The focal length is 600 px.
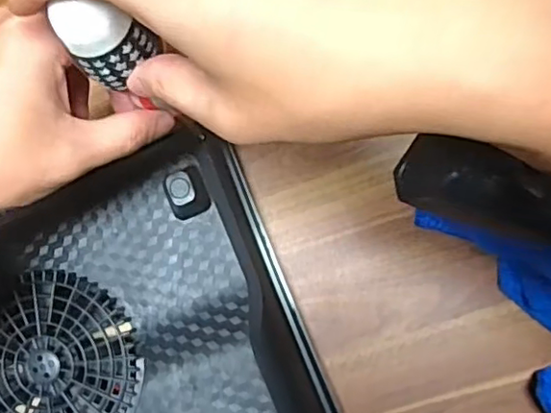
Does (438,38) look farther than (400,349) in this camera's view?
No

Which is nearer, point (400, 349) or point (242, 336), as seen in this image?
point (242, 336)

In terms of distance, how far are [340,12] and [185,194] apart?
20.1 centimetres

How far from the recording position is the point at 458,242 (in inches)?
16.23

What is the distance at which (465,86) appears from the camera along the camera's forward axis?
0.177 meters

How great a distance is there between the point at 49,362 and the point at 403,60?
0.295 meters

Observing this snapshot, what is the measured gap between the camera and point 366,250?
0.413 meters

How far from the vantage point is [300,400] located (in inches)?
14.77

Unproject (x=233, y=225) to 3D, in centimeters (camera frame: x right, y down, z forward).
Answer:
(-2.9, 1.4, 38.6)

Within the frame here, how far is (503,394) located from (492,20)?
0.970 ft

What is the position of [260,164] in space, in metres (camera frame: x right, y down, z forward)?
(-0.013, -0.027, 0.423)

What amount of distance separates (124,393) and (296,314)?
0.126 m

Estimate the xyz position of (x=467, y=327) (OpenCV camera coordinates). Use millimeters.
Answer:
(124, 82, 406)

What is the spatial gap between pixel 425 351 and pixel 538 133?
0.255 meters

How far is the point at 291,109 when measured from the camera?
188 mm

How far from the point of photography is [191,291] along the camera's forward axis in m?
0.377

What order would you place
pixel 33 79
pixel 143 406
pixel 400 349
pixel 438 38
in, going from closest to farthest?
pixel 438 38 → pixel 33 79 → pixel 143 406 → pixel 400 349

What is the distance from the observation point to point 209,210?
1.247 ft

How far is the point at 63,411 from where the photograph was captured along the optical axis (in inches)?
14.25

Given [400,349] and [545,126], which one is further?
[400,349]

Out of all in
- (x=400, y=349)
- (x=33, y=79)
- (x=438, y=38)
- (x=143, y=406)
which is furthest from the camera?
(x=400, y=349)

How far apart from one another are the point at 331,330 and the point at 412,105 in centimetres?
25.5

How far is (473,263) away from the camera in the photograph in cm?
41.1
